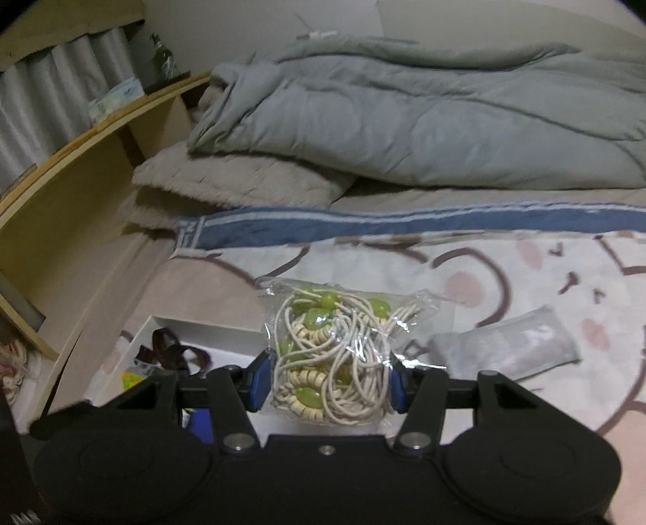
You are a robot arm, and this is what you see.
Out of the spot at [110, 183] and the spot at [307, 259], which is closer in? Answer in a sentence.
Between the spot at [110, 183] and the spot at [307, 259], the one closer to the camera is the spot at [307, 259].
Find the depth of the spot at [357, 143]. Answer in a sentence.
The spot at [357, 143] is at a depth of 46.8 centimetres.
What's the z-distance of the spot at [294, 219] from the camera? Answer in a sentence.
From the look of it, the spot at [294, 219] is 47.1 centimetres from the camera.
